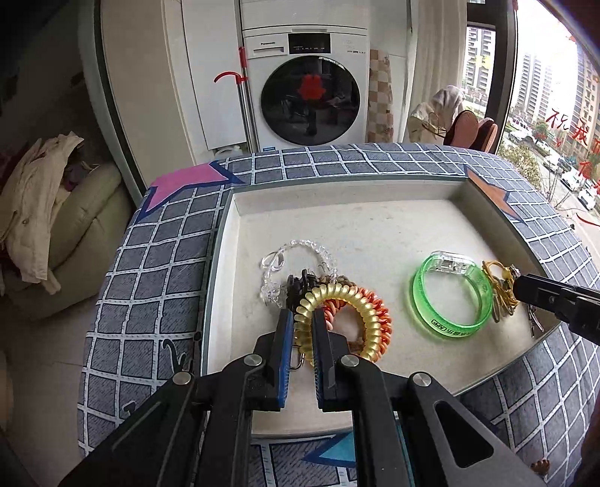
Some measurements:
how far is it the point at (335, 383) to the point at (359, 238)
Give it in millimeters.
158
distance the point at (419, 271) and the point at (475, 347)
Give it in millimeters.
79
Who's closer to the camera, the point at (475, 347) or the point at (267, 404)?
point at (267, 404)
Kindly provide the distance between the point at (123, 371) and the point at (231, 132). Give it in millimeters.
1168
Need the farther of the point at (419, 271) and the point at (231, 132) from the camera.
point at (231, 132)
What's the camera depth reading for the point at (335, 383)? Give it in millimeters.
71
Estimate the distance from the camera to the point at (123, 371). Give it in millimeters.
134
